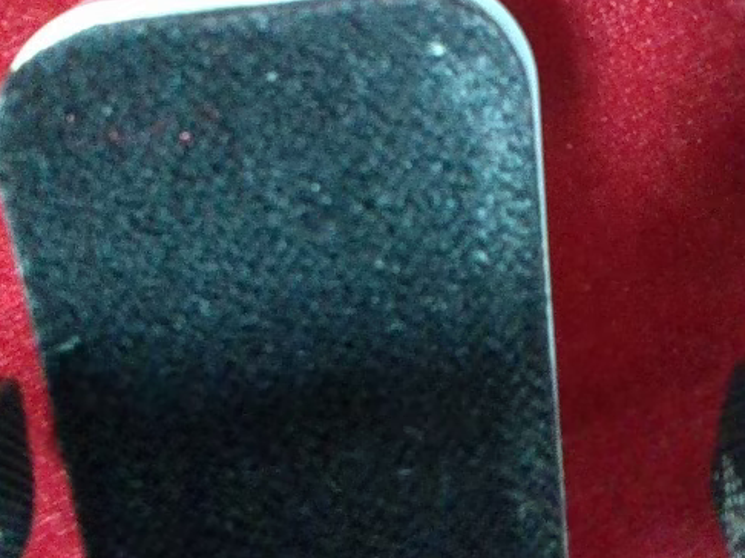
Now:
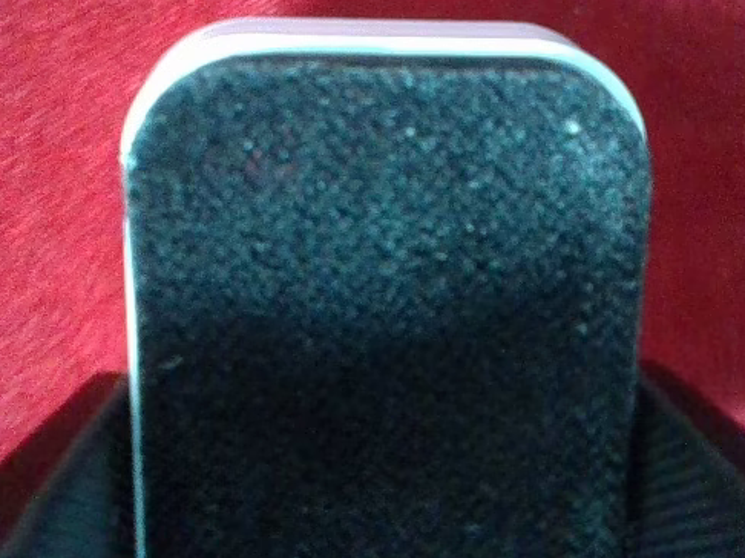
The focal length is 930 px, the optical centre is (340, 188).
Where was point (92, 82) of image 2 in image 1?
hidden
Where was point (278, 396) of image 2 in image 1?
moved
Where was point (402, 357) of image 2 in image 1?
moved
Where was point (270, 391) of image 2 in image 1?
moved
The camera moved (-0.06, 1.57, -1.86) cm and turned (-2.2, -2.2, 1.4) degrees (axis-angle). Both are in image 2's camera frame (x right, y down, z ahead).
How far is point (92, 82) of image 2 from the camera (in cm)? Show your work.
In image 1: hidden, so can't triangulate
Depth by eye ≈ 14.5 cm
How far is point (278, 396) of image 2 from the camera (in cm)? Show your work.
In image 1: it moved, so can't triangulate
Depth by eye ≈ 10.0 cm
